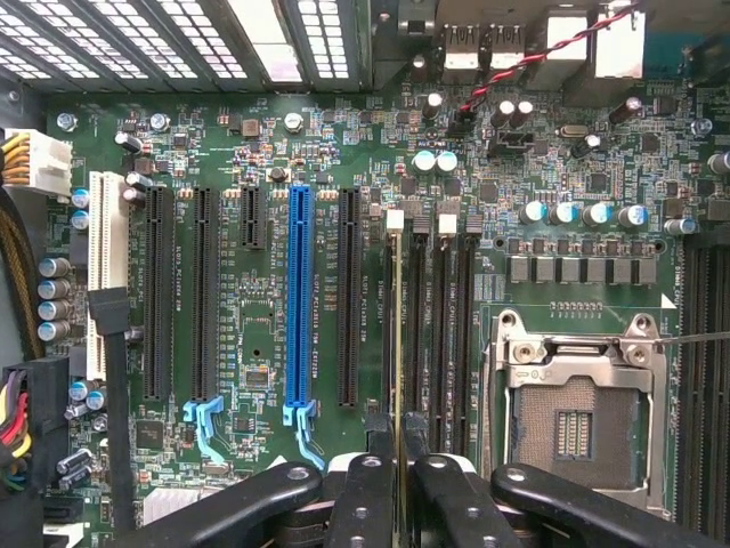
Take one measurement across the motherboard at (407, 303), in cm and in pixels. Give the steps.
True span ≈ 27.0 cm
Edge pixels: (49, 322), (683, 290)
Span in the image = √((683 − 49)² + (322 − 290)²) = 635 px
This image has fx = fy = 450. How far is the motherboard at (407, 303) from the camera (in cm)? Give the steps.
Depth = focal length × true span / span in the image = 450 × 27.0 / 635 = 19.1 cm
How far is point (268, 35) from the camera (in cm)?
15.0
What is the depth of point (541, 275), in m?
0.183
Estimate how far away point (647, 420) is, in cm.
18.5
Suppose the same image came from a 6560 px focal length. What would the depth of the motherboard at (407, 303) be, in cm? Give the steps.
Depth = focal length × true span / span in the image = 6560 × 27.0 / 635 = 278.9 cm
